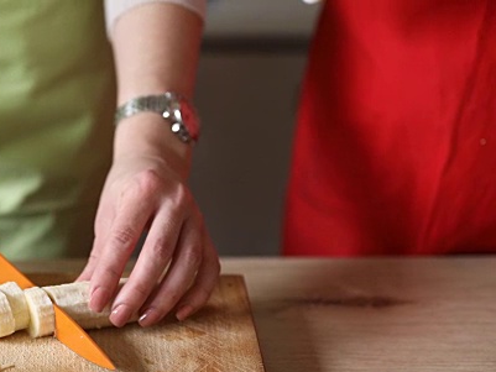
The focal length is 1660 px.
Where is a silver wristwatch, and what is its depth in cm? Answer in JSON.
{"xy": [168, 111], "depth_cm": 108.4}
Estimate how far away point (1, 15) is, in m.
1.161
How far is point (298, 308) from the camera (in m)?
1.071
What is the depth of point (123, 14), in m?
1.127
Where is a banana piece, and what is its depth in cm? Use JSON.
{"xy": [81, 304], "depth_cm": 99.3}
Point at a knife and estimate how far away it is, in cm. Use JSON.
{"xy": [11, 273], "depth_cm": 102.6}
